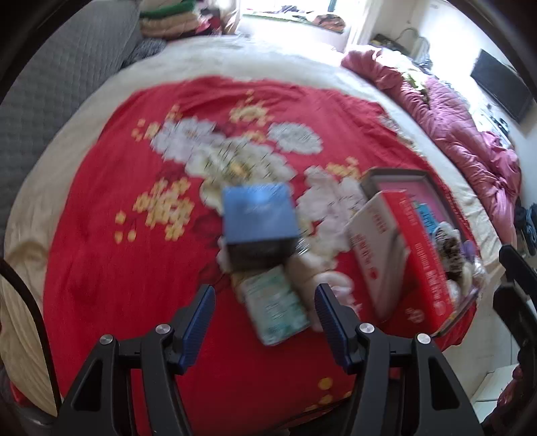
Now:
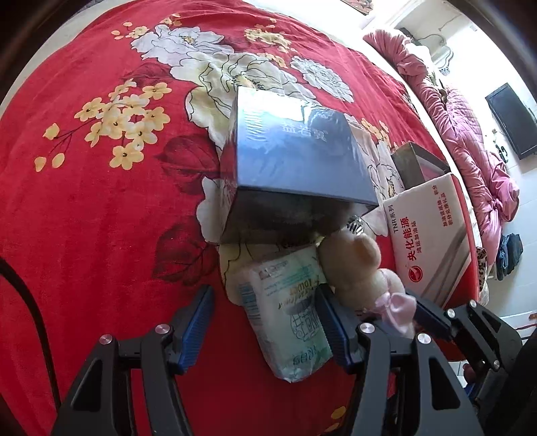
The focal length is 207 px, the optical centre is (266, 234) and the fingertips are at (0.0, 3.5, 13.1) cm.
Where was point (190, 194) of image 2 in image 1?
[212, 248]
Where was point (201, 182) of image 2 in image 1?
[217, 241]
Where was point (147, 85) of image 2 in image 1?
[174, 181]
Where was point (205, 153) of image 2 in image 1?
[217, 224]
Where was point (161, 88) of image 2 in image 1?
[183, 183]
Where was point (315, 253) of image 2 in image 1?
[282, 269]
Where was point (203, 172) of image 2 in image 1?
[218, 235]
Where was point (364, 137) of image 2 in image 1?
[327, 182]
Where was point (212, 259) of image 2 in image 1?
[227, 281]
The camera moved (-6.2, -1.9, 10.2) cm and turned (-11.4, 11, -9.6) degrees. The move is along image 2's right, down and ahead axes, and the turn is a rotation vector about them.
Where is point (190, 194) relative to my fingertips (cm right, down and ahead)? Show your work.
Same point in image 1: (212, 248)
Lens distortion: small
Corrected for the turn = (212, 248) rotated by (11.4, -11, 9.6) degrees = (168, 193)
Parallax in x = 168 − 190 = -22 px
Pixels from centre = 168 − 266 = -98 px
Depth = (focal length × move right − pixels from centre × move ahead) / parallax = (207 × (-6.2) − (-98) × 10.2) / (-22) = (-1283.4 − (-999.6)) / (-22) = -283.8 / (-22) = 12.9 cm
Right of the camera ≈ -5.1 cm
Down from the camera ≈ -2.6 cm
From the fingertips = (right, down, depth) − fingertips = (-5.1, -2.6, 12.9) − (0.0, 3.5, 13.1) = (-5.1, -6.1, -0.2) cm
Between the fingers? no
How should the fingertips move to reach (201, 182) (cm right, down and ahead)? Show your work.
Same point in image 1: (217, 241)
Lens distortion: small
Corrected for the turn = (217, 241) rotated by (11.4, -11, 9.6) degrees = (174, 186)
Parallax in x = 174 − 201 = -27 px
Pixels from centre = 174 − 266 = -92 px
Depth = (focal length × move right − pixels from centre × move ahead) / parallax = (207 × (-6.2) − (-92) × 10.2) / (-27) = (-1283.4 − (-938.4)) / (-27) = -345 / (-27) = 12.8 cm
Right of the camera ≈ -4.2 cm
Down from the camera ≈ -3.4 cm
From the fingertips = (right, down, depth) − fingertips = (-4.2, -3.4, 12.8) − (0.0, 3.5, 13.1) = (-4.2, -6.9, -0.3) cm
Between the fingers? no
